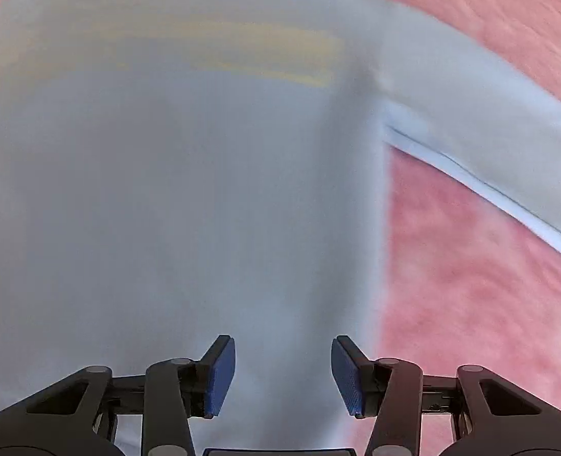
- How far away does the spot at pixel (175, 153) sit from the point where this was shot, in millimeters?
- 224 mm
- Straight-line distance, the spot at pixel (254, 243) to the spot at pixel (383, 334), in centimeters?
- 7.9 cm
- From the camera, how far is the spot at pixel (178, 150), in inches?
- 8.8 in
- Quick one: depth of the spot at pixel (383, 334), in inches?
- 6.9 in
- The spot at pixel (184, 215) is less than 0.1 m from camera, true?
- no
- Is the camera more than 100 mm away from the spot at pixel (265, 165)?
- yes
